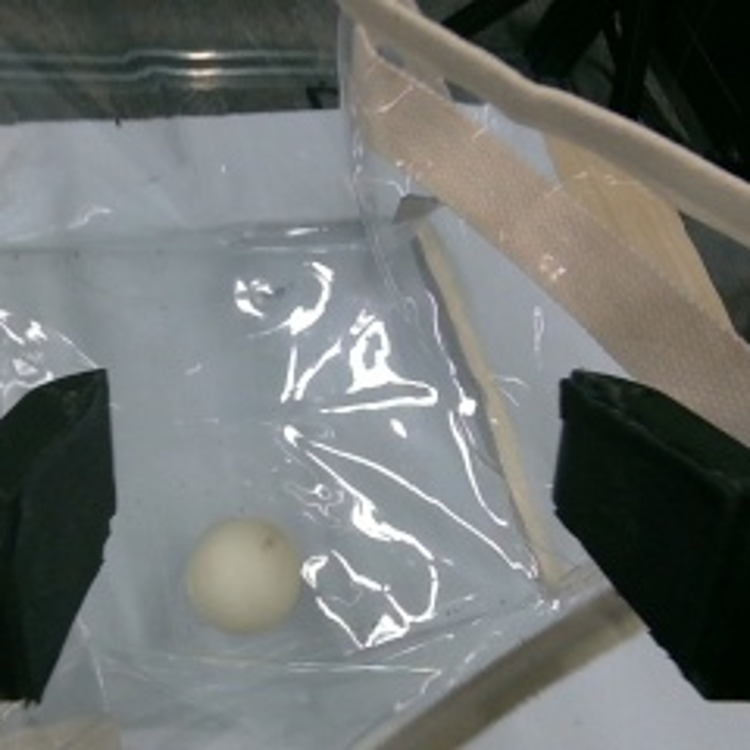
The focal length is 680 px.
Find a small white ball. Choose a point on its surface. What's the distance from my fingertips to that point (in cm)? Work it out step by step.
Where the fingertips would meet: pixel (333, 413), depth ≈ 11.2 cm
Small white ball: pixel (245, 573), depth ≈ 27.1 cm
Ahead = object depth − fingertip depth = 27.1 − 11.2 = 15.9 cm
Right of the fingertips ≈ -2.3 cm
Down from the fingertips ≈ 7.3 cm
Total distance = √(ahead² + right² + down²) = √(15.9² + (-2.3)² + 7.3²) = 17.6 cm
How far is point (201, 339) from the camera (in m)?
0.308
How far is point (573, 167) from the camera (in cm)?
40.1
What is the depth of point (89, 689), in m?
0.246
